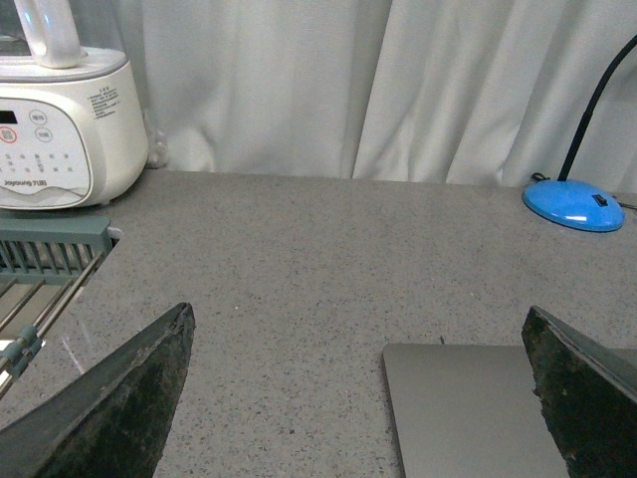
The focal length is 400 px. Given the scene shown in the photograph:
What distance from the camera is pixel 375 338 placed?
0.370 meters

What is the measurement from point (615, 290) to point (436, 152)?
321 mm

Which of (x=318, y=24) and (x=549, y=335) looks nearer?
(x=549, y=335)

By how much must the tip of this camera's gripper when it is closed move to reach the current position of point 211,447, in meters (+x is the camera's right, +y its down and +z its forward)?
(-0.085, 0.123, 0.173)

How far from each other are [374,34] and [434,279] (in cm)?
34.7

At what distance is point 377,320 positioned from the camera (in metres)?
0.391

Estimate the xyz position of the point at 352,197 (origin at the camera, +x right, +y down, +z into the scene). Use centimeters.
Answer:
(5.3, -7.2, 60.6)

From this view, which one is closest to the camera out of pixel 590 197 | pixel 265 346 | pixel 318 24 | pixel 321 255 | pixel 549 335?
pixel 549 335

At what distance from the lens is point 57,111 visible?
1.416 ft

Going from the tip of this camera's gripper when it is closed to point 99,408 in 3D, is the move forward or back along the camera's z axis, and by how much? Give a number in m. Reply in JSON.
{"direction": "back", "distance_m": 0.038}

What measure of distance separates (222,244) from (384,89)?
323 millimetres

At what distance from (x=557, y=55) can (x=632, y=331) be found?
399mm

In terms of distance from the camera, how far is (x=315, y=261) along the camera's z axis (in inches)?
18.29

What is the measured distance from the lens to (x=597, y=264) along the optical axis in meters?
0.497

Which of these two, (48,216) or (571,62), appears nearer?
(48,216)

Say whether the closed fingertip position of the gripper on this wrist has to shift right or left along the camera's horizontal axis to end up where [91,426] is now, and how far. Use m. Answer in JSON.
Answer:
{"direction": "left", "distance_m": 0.046}

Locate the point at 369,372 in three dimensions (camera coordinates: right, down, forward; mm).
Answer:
(44, 109, 337)

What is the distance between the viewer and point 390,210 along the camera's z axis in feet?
1.903

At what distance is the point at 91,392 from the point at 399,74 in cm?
58.9

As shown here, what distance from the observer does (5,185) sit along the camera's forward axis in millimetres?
462

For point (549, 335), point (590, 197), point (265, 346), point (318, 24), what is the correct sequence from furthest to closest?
1. point (590, 197)
2. point (318, 24)
3. point (265, 346)
4. point (549, 335)

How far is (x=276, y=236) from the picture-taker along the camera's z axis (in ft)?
1.655

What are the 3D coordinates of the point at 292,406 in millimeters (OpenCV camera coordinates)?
(-20, 125, 305)

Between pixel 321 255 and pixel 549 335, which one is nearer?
pixel 549 335

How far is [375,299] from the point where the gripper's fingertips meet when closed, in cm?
32.0

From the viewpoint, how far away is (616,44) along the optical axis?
0.549 meters

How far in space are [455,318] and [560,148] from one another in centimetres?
42.1
